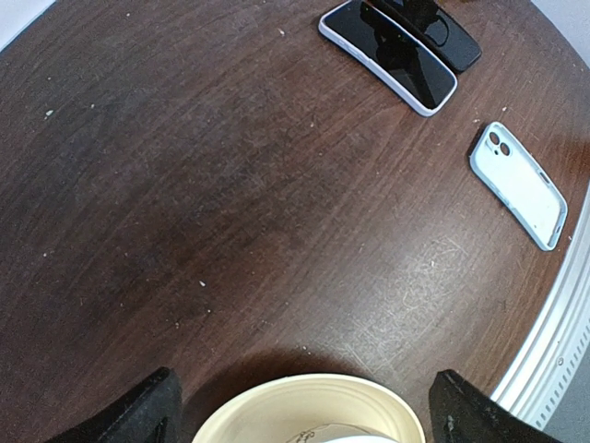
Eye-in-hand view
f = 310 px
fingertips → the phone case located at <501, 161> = 12.5 in
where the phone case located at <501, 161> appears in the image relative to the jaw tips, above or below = above
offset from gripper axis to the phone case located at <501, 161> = right by 8.4 in / up by 1.5 in
